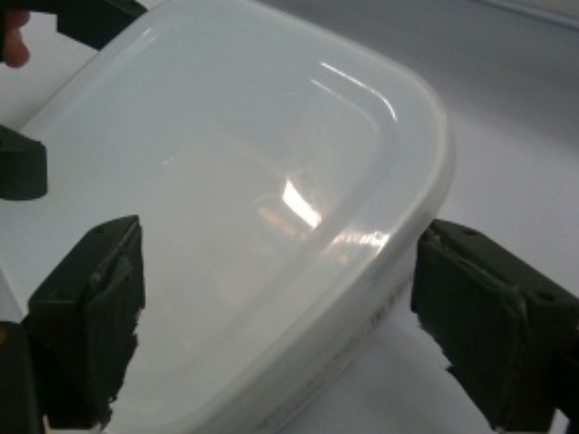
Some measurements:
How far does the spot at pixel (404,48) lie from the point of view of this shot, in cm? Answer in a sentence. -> The estimated depth of the spot at pixel (404,48) from the camera is 20.3 centimeters.
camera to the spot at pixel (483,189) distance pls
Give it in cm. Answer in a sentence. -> The depth of the spot at pixel (483,189) is 16.4 centimeters.
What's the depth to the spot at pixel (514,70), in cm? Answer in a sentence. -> The spot at pixel (514,70) is at a depth of 18.3 centimeters.
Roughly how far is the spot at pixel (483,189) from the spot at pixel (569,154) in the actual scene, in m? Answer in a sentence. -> The distance of the spot at pixel (483,189) from the spot at pixel (569,154) is about 0.030 meters.
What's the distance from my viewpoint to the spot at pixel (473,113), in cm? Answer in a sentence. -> Looking through the camera, the spot at pixel (473,113) is about 17.9 centimeters away.
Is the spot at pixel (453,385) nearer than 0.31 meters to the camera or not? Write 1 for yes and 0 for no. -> 1
